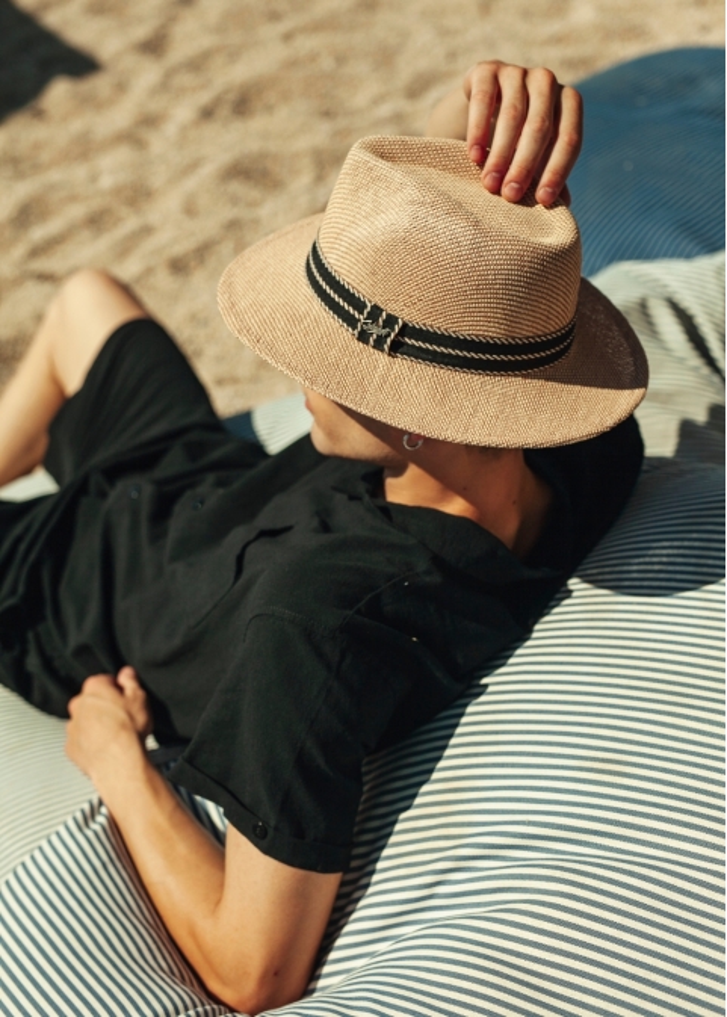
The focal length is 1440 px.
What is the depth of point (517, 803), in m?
1.135
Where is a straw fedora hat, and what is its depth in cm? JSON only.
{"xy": [439, 307], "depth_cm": 106.9}
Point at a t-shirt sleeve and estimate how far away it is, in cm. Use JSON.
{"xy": [306, 730], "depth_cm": 108.8}
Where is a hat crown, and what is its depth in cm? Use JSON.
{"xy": [449, 244], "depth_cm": 105.5}
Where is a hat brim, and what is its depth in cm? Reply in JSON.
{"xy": [430, 387], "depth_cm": 108.7}
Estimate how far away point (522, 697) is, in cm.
119.7
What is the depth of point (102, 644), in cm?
140.9
